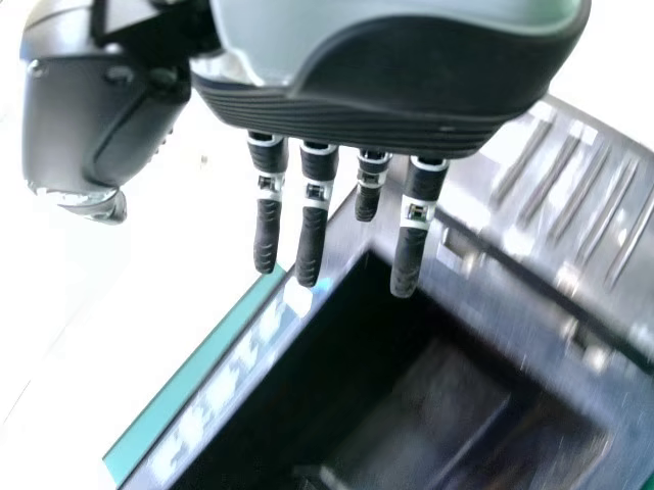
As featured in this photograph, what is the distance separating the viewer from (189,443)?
0.705ft

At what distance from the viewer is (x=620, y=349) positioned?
0.173 metres

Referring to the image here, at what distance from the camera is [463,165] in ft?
0.713

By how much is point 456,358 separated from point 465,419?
0.079 m

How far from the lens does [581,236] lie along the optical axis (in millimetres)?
181

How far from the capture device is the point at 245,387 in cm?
22.3

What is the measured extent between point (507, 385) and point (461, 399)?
0.061 meters

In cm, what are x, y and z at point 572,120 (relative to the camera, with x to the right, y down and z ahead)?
(13.2, -7.2, 20.4)

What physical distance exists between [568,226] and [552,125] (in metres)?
0.066

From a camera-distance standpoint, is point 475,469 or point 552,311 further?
point 475,469

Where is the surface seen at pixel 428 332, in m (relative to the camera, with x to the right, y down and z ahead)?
(0.096, 0.122, 0.485)

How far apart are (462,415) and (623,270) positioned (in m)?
0.349

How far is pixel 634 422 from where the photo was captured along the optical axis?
167mm

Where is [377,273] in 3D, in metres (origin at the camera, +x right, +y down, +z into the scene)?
(0.016, 0.024, 0.271)

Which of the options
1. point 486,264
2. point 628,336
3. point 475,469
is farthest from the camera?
point 475,469

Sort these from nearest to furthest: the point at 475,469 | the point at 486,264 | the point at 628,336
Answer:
the point at 628,336
the point at 486,264
the point at 475,469

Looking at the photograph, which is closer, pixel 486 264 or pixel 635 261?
pixel 635 261

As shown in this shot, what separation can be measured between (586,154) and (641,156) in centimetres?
3.5

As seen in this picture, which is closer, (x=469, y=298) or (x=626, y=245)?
(x=626, y=245)

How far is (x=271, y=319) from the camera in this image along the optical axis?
23.6 cm

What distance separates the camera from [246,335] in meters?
0.236

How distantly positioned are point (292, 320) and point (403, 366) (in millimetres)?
298

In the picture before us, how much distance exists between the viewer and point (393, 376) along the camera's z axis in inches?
19.10
